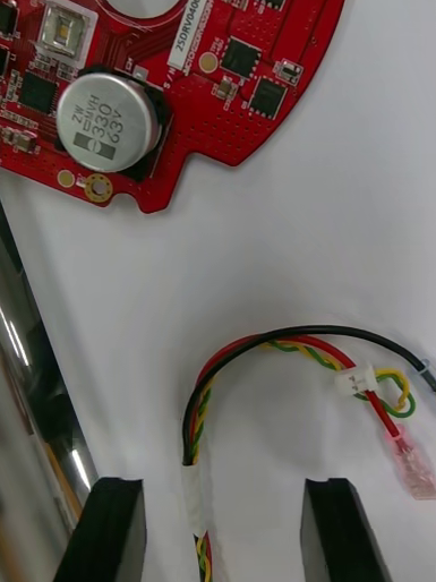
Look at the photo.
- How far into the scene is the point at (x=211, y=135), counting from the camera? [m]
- around 0.088 meters
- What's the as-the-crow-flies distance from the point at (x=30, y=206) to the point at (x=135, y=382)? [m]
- around 0.050 meters
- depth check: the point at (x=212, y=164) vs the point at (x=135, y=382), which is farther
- the point at (x=135, y=382)
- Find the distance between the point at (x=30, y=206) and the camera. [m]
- around 0.104 meters
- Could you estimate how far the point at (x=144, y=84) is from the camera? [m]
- around 0.083 meters
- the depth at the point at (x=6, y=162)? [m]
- around 0.092 meters
